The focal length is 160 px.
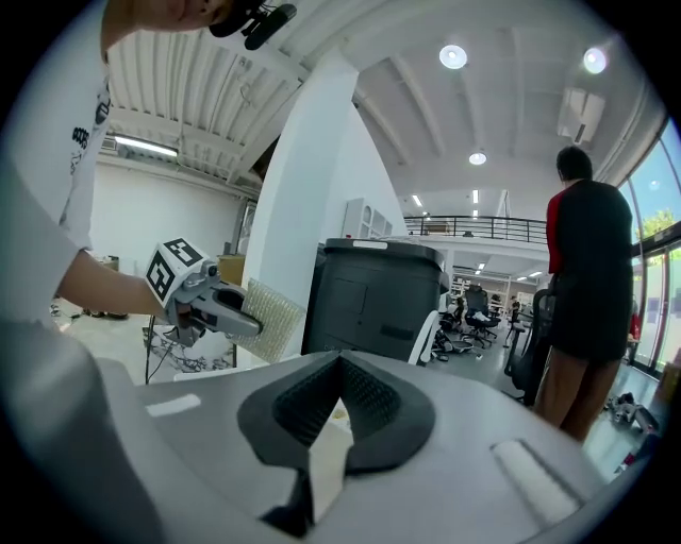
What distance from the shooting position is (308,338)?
0.728 metres

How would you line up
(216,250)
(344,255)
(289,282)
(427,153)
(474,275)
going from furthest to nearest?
(474,275) → (427,153) → (216,250) → (344,255) → (289,282)

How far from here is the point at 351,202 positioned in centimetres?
200.8

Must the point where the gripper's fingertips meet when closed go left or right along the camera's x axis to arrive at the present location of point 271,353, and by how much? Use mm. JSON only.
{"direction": "left", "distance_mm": 94}

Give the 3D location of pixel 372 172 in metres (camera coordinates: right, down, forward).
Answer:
(0.530, -1.628, 2.345)

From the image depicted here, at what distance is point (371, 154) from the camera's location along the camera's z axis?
2.283m

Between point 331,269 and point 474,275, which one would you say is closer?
point 331,269

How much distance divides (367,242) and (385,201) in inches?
99.87

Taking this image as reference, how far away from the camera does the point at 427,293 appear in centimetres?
53.0

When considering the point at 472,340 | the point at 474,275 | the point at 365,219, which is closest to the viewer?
the point at 365,219

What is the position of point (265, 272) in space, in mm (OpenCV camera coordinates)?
(-257, 1, 521)

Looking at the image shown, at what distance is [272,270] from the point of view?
1.767 ft

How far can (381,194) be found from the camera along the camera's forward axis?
255.8cm

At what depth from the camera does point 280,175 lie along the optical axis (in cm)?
50.0

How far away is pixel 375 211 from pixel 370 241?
181.8 centimetres

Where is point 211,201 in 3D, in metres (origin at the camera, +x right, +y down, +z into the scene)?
(-2.776, -1.530, 2.735)

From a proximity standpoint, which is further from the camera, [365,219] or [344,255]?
[365,219]

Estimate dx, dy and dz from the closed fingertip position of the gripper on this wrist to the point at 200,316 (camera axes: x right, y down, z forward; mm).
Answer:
(-189, 9, 72)

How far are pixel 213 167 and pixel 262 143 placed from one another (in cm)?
171.4

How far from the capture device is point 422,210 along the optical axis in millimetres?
5337

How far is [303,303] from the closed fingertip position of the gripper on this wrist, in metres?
0.570

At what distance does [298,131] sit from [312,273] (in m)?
0.592

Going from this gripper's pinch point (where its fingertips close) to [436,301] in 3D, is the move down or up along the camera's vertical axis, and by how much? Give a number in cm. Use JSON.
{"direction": "down", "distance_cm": 5.7}

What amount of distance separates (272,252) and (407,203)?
6148mm

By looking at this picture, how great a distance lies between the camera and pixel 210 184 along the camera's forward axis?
8.214ft

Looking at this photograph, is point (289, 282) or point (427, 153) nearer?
point (289, 282)

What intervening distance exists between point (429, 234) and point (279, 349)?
6.178 meters
